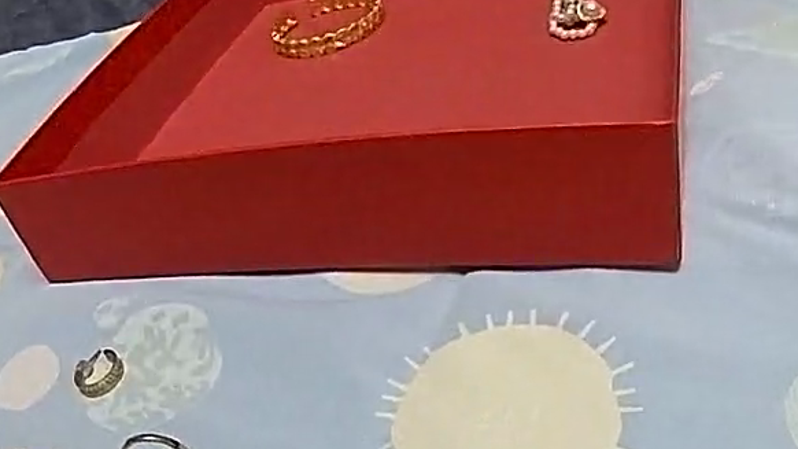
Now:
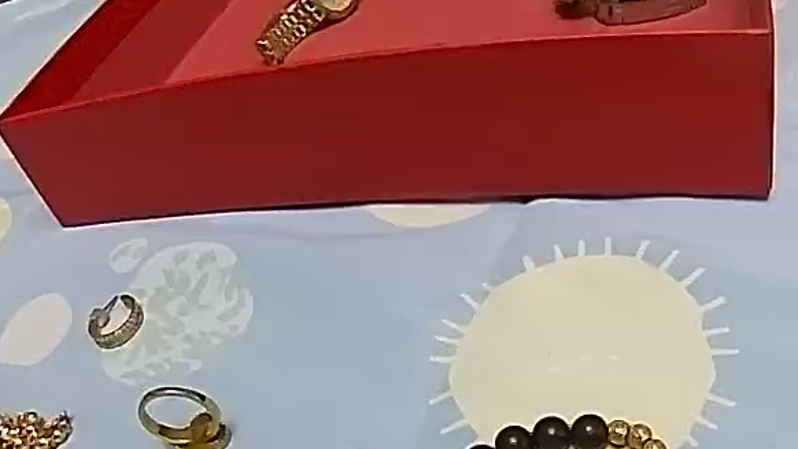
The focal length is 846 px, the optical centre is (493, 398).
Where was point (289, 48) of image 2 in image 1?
[261, 125]
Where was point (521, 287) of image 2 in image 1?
[456, 352]
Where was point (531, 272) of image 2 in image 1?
[465, 338]
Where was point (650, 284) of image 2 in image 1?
[569, 350]
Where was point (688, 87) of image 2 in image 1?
[611, 169]
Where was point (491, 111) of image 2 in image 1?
[433, 194]
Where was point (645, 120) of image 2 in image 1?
[567, 203]
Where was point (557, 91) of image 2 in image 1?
[489, 177]
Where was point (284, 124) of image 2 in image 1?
[252, 201]
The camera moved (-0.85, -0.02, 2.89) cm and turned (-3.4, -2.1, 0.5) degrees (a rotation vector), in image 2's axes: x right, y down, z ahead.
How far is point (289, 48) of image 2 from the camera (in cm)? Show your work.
In image 1: (261, 125)
Lens distortion: too large to triangulate
Depth by eye ≈ 31.2 cm
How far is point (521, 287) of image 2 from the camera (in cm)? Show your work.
In image 1: (456, 352)
Lens distortion: small
Without the rotation = (456, 352) rotated by (3.4, 2.1, -0.5) degrees = (486, 302)
Parallax in x = 486 - 521 = -35 px
Pixels from centre = 486 - 493 = -7 px
Depth = (focal length · move right - pixels from centre · move ahead) / parallax = (846 · (-0.85) - (-7) · 2.89) / (-35) = (-719.1 - (-20.23)) / (-35) = -698.87 / (-35) = 20.0 cm
